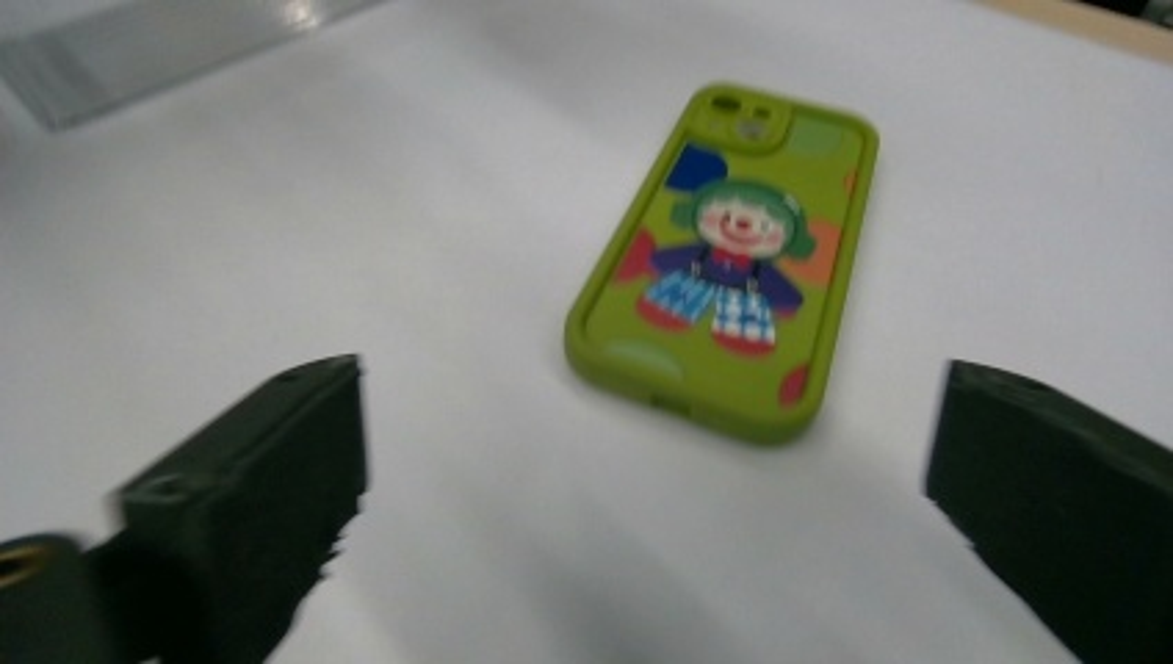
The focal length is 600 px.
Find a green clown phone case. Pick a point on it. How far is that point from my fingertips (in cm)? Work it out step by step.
Where the fingertips would meet: pixel (633, 378), depth ≈ 11.2 cm
Green clown phone case: pixel (701, 325), depth ≈ 17.9 cm
Ahead = object depth − fingertip depth = 17.9 − 11.2 = 6.7 cm
Right of the fingertips ≈ 2.5 cm
Down from the fingertips ≈ -1.1 cm
Total distance = √(ahead² + right² + down²) = √(6.7² + 2.5² + (-1.1)²) = 7.2 cm
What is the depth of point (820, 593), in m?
0.14
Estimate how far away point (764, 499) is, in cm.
15.8
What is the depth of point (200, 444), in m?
0.07
